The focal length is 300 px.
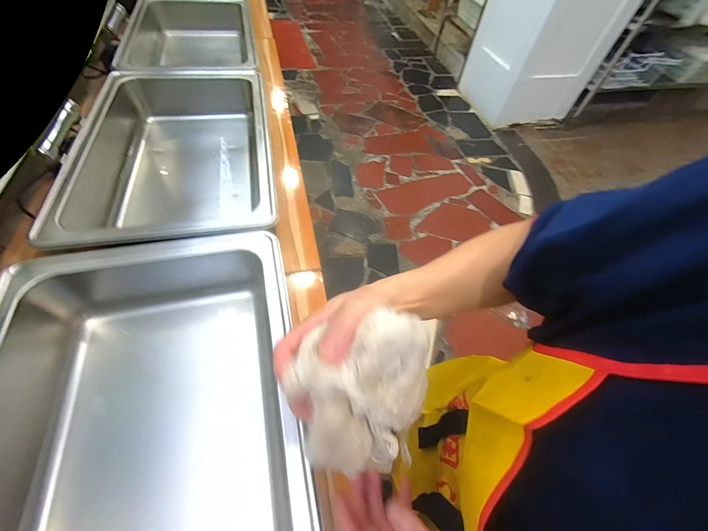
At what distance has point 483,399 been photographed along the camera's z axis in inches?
9.69

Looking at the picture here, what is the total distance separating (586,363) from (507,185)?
196.0cm

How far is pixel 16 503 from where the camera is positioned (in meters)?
0.342

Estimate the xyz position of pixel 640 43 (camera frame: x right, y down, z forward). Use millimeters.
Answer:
(1729, -1343, 1797)

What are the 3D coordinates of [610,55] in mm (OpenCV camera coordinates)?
(1683, -1376, 1948)

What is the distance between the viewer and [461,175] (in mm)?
1878

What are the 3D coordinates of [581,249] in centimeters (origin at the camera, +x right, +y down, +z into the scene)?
(14.8, -1.0, 19.3)

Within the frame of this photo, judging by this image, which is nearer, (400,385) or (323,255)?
(400,385)

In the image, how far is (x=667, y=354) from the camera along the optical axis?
0.474 feet

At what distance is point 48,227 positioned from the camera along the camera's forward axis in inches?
17.54

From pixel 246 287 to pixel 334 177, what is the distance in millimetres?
1397

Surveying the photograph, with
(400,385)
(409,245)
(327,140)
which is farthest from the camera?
(327,140)

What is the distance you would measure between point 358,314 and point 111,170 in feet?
2.359

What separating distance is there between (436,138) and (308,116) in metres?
0.924

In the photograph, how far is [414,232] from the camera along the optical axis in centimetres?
162.3

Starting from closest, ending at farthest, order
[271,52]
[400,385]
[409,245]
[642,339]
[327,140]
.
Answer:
[642,339] < [400,385] < [271,52] < [409,245] < [327,140]

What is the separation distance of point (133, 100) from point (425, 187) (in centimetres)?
149.0

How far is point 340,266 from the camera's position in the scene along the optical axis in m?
1.448

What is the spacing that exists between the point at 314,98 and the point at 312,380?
2.500m

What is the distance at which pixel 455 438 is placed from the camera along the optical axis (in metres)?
0.375

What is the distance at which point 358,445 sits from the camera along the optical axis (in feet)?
0.684

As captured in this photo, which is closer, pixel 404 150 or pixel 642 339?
pixel 642 339

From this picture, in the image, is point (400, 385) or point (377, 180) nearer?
point (400, 385)
